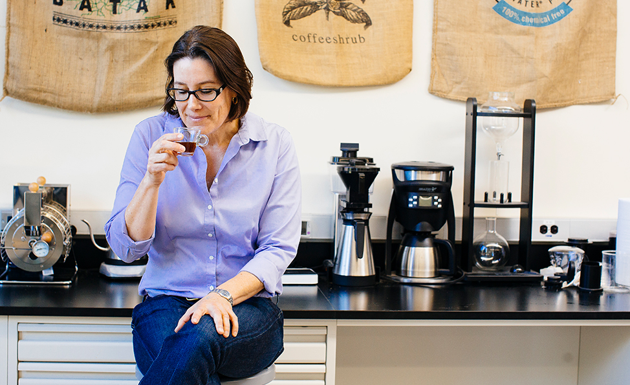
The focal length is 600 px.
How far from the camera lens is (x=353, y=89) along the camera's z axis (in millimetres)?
2476

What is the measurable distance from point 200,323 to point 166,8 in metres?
1.43

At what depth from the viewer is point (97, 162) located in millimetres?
2395

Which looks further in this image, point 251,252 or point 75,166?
point 75,166

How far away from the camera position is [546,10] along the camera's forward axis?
251 centimetres

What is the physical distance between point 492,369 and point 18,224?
197 cm

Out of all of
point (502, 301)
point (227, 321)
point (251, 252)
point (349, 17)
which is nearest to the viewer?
point (227, 321)

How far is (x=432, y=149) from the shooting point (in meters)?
2.54

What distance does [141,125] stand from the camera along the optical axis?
171cm

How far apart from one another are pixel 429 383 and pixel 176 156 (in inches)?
62.9

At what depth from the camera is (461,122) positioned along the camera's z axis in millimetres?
2541

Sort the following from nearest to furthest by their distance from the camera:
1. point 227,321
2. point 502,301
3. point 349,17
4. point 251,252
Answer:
point 227,321
point 251,252
point 502,301
point 349,17

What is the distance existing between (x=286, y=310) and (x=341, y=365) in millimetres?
800

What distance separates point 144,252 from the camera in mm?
1631

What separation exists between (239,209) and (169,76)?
44cm

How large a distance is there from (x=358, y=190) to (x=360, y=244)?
20 cm

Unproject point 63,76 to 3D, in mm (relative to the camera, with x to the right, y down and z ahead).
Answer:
(-982, -455, 2308)

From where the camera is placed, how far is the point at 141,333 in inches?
60.5

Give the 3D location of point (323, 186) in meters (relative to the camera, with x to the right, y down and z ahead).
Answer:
(0.04, -0.02, 2.50)

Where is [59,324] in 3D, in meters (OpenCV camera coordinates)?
(-0.78, 0.40, 1.82)

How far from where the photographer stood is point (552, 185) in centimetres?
260

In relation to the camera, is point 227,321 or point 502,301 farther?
point 502,301

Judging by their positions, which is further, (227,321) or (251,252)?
(251,252)
